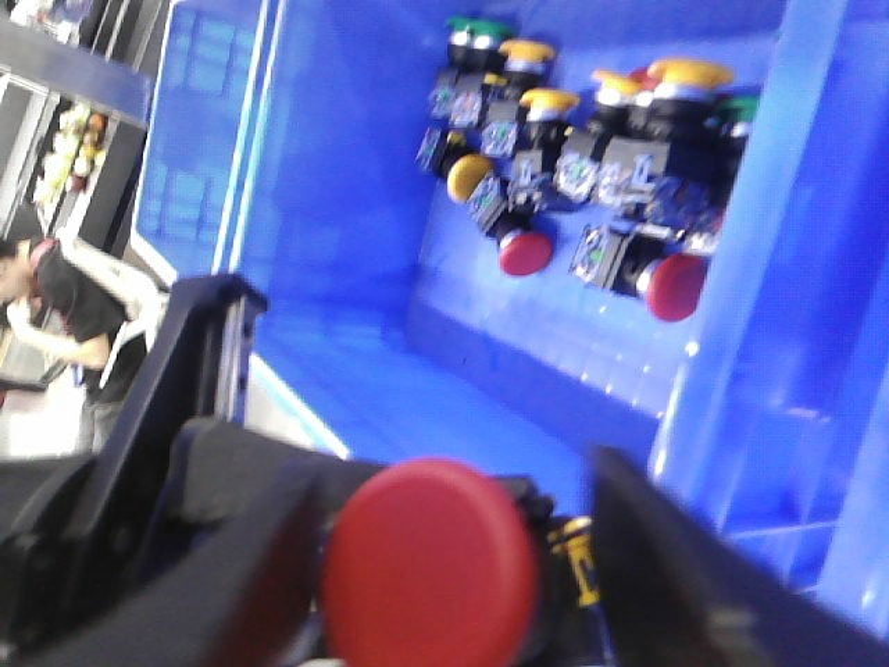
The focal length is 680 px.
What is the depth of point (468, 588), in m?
0.104
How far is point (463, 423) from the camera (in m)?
0.459
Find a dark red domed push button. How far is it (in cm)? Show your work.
Position in the image: (431, 577)
Opposite edges: (325, 562), (535, 562)
Size in pixels = 535 - 325 = 210 px
True size ≈ 3.3 cm
Distance from the camera = focal length · true size / size in pixels = 680 · 3.3 / 210 = 10.7 cm
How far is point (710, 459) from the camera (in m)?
0.187
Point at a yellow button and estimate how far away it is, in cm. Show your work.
Position in the image: (674, 70)
Opposite edges: (650, 66), (732, 78)
Size in pixels = √((732 - 650)² + (78 - 66)²) = 83 px
True size ≈ 3.9 cm
Distance from the camera = focal length · true size / size in pixels = 680 · 3.9 / 83 = 32.0 cm
